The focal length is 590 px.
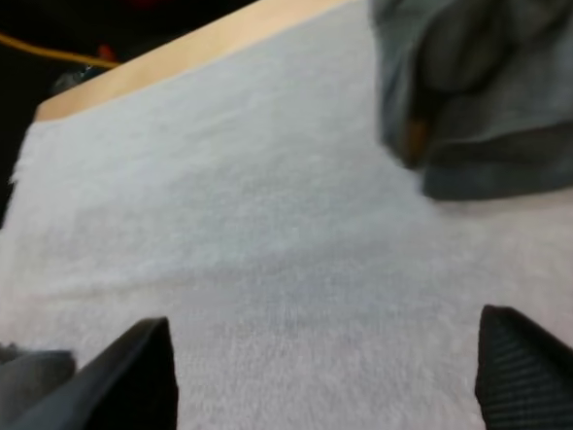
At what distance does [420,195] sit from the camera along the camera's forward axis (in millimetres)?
353

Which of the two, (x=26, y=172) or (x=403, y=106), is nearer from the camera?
(x=403, y=106)

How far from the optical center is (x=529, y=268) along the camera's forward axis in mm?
310

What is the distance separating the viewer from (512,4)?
315 millimetres

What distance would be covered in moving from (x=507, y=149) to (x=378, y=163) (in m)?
0.08

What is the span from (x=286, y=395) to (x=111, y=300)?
0.631ft

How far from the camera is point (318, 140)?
0.41 m

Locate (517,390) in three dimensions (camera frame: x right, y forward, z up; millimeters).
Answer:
(39, 100, -30)

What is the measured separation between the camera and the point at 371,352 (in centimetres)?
33.6

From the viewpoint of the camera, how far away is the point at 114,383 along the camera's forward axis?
0.08m

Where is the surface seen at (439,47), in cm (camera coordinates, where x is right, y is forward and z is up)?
(8.6, 33.4, 9.4)

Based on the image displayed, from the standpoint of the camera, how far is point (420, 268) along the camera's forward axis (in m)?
0.34

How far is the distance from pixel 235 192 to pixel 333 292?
12.3 cm

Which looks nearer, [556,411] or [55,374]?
[556,411]

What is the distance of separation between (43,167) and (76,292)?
18.3 centimetres

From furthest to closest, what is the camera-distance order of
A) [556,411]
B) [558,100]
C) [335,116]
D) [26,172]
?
1. [26,172]
2. [335,116]
3. [558,100]
4. [556,411]

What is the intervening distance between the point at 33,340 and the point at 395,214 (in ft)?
1.16

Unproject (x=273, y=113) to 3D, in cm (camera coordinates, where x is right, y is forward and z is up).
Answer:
(-1.0, 44.7, 7.7)

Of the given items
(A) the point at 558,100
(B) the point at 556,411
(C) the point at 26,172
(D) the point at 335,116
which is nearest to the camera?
(B) the point at 556,411

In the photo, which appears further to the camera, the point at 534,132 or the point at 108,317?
the point at 108,317

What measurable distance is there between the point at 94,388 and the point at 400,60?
310 millimetres

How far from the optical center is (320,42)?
0.45m

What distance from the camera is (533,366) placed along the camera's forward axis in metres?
0.09
